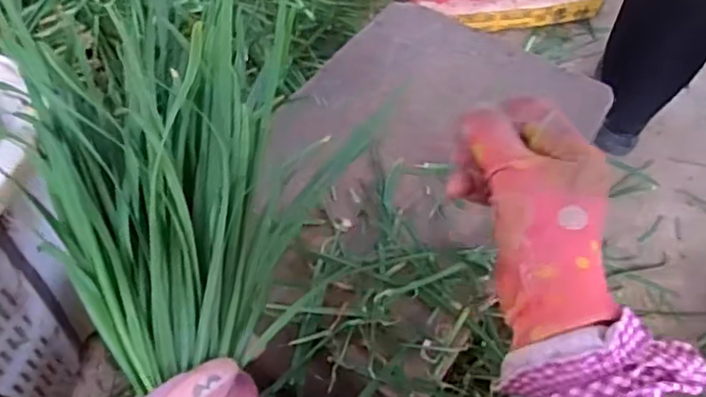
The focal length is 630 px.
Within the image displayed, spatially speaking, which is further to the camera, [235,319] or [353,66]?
[353,66]

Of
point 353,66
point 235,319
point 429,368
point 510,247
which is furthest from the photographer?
point 353,66

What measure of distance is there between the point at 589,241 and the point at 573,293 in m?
0.028

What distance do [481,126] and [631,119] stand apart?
2.074 feet

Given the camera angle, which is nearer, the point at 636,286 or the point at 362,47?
the point at 362,47

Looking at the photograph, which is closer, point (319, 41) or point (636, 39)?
point (636, 39)

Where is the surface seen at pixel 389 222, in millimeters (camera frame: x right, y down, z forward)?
(34, 22, 599)

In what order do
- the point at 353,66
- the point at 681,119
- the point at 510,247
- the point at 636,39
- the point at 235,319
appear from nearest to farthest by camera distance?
the point at 510,247 → the point at 235,319 → the point at 353,66 → the point at 636,39 → the point at 681,119

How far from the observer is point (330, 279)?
0.559m

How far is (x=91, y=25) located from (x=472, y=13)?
0.611m

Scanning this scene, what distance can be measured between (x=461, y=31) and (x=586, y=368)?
1.766ft

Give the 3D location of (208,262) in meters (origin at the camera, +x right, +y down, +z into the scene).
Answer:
(-0.079, 0.035, 0.353)

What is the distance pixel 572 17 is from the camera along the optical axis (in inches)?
41.04

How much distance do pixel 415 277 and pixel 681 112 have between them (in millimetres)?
643

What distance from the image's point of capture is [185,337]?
0.344 metres

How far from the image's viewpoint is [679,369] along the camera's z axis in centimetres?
30.0

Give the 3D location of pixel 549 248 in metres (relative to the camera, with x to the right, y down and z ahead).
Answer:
(0.095, 0.024, 0.305)

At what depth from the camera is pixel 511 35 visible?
1.060 m

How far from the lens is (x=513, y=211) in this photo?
0.315 metres

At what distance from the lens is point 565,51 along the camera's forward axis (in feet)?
3.372

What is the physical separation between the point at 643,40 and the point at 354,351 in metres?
0.570

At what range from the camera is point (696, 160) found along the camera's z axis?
915 millimetres

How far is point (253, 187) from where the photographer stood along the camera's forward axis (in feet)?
1.232
